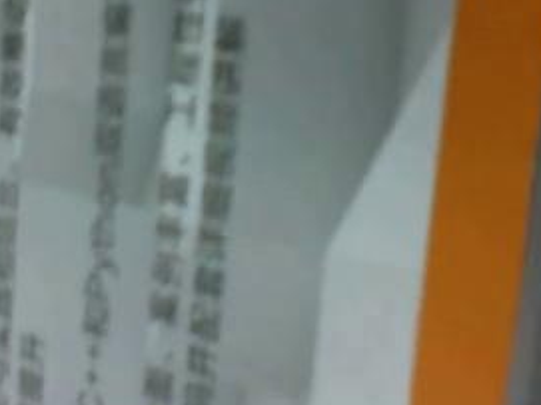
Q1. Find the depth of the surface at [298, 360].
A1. 0.118 m

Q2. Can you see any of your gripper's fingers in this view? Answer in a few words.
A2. No, none in view

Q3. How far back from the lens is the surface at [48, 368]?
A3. 0.131 m

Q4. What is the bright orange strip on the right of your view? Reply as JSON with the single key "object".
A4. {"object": "coloured band on a printed surface, probably a book cover"}

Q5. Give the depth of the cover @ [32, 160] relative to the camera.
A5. 0.127 m

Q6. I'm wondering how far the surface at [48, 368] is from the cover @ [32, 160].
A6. 0.023 m

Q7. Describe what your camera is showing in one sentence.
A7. It is a blurry close-up of a glossy, pale grey printed surface, probably a book cover, with sideways Chinese text that includes the word Python.

